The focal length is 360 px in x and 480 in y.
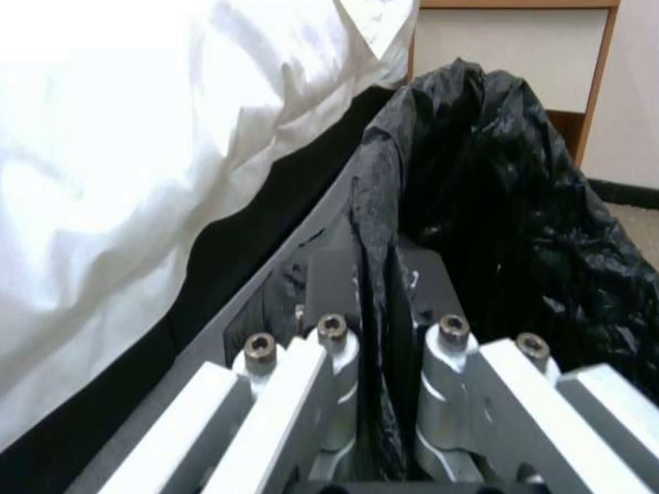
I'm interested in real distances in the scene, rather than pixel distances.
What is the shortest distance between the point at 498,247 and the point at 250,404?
0.675ft

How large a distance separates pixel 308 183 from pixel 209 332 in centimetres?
27.5

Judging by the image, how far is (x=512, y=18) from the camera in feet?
2.38

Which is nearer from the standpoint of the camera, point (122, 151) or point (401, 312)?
point (401, 312)

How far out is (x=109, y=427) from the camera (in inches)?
13.90

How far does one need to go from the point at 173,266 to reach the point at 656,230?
121.6cm

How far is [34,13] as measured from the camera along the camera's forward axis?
0.22 metres

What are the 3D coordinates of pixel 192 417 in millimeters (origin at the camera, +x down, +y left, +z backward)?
(25, 27, -71)

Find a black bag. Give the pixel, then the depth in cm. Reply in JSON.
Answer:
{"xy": [515, 223], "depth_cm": 23.3}

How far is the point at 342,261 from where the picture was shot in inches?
4.43

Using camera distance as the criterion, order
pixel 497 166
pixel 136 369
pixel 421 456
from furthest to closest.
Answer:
pixel 136 369 → pixel 497 166 → pixel 421 456

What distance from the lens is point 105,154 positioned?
25.1 cm

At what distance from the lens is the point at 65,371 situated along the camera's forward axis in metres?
0.26

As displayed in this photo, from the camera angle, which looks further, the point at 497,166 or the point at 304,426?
the point at 497,166

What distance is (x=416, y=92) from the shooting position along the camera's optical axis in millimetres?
175

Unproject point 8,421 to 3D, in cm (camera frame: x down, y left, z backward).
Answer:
(8.5, 20.7, -23.5)

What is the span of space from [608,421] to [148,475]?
85mm

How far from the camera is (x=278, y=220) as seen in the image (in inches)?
22.37
